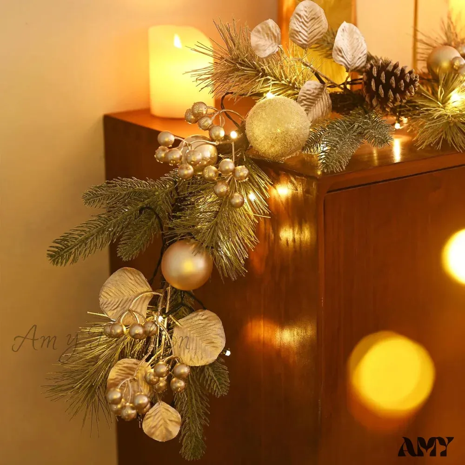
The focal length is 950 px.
The span of the pine branch located at (249,67) from edge to edge is 71 mm.
In this image, the depth of the flameless candle located at (175,70) is roughly 1118 mm.
The length of the cluster of gold berry located at (204,154) is about 100 mm.
The estimated width of the gold ball ornament located at (277,128) is 59 mm.
A grasp on the pine cone located at (388,84) requires a jaw opening of about 48 mm.
Seen from the camera, the cluster of gold berry located at (204,154) lies at a depth of 874 mm.
The actual length of the flameless candle located at (175,70) is close to 107 mm.
